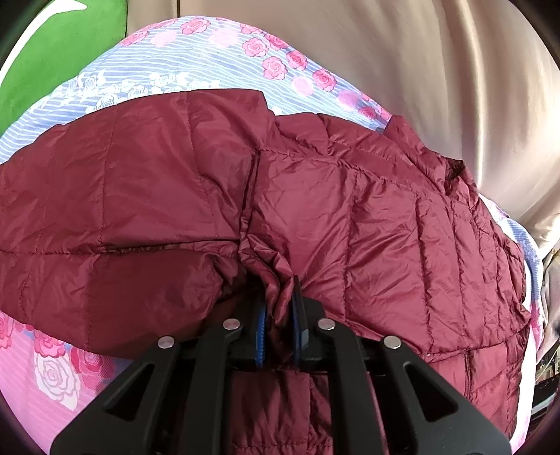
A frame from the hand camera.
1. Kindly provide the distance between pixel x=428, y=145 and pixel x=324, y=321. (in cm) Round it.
Approximately 39 centimeters.
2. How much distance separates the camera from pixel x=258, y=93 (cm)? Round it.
It's roughly 14 centimeters from the lens.
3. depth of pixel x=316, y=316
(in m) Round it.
0.08 meters from the camera.
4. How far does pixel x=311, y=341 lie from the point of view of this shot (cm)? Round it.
Its depth is about 7 centimeters.
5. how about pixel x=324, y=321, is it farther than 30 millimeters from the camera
Yes.
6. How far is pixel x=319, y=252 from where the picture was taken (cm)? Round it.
Roughly 13 centimeters.
